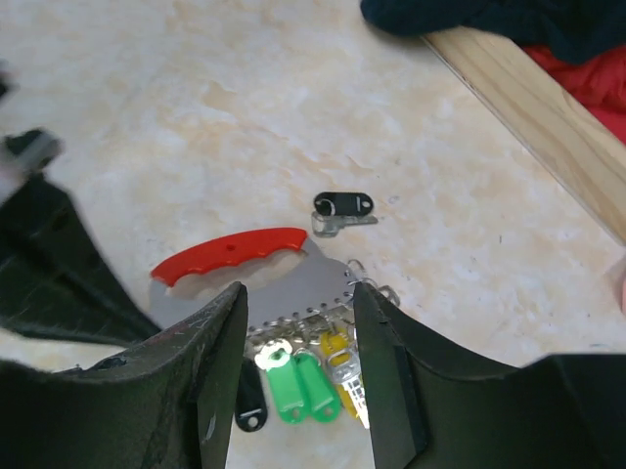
Seen from the camera, in which direction would pushing the red grip sideways never bring it nearer to the black tag at (331, 204): left or right?
=> left
To slide the black tag at (331, 204) until it touches the red grip, which way, right or left, must the black tag at (331, 204) be pushed as seen in the image?
=> left
